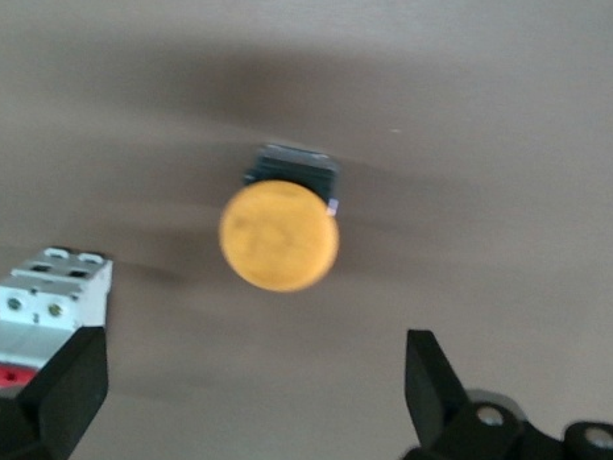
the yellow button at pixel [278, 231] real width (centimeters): 4
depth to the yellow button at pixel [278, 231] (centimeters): 17
